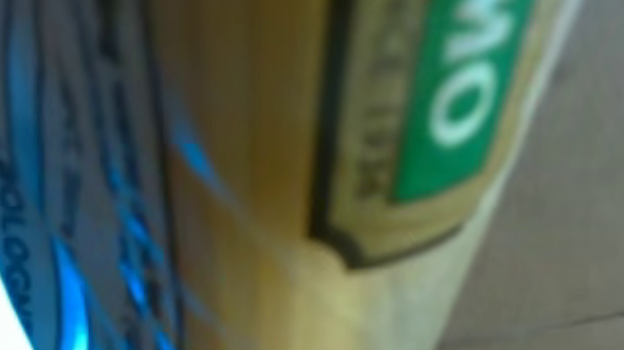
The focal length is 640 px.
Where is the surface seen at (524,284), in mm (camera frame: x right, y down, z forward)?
(83, 43, 250)

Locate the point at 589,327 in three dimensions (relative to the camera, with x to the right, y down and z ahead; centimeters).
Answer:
(10.9, 6.1, 25.1)

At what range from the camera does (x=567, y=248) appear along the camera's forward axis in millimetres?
240

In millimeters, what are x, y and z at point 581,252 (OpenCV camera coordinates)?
(100, 29, 240)

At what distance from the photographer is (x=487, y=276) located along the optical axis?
251 millimetres

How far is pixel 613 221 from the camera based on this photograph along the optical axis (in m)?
0.23

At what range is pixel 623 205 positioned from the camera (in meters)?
0.23

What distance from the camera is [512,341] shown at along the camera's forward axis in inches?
10.26

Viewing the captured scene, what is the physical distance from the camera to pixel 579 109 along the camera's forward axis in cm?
22.1

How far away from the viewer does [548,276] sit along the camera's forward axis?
0.25 m

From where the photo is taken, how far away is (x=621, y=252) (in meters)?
0.24

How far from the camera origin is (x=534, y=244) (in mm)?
242
